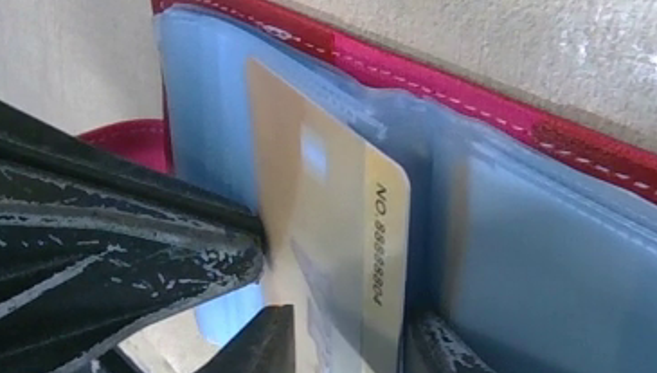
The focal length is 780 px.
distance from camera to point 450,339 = 119 millimetres
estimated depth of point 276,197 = 161 millimetres
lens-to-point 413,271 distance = 136 millimetres
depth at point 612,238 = 103 millimetres
